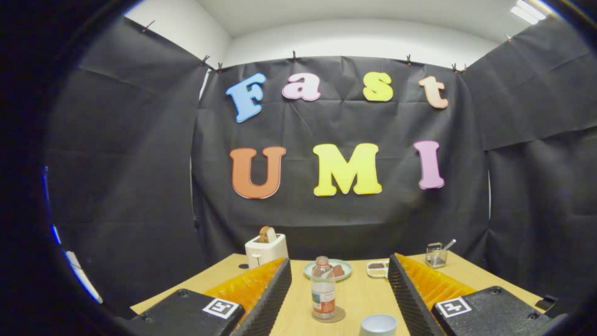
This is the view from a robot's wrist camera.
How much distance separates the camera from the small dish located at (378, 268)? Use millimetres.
661 millimetres
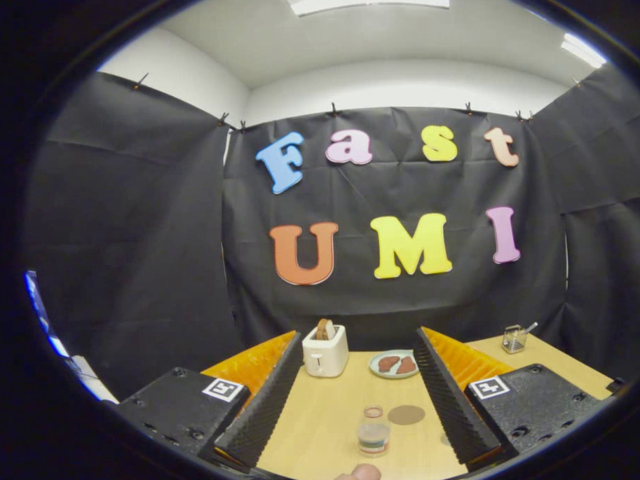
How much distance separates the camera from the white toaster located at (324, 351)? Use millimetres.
638 millimetres
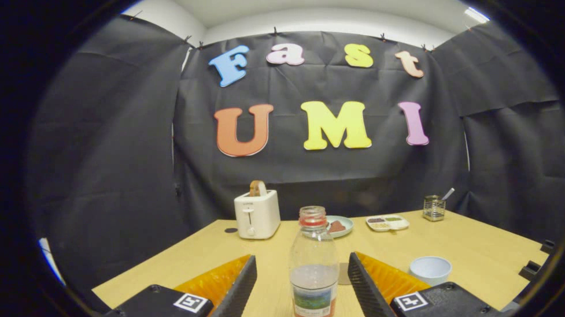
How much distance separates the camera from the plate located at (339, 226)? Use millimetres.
589 millimetres
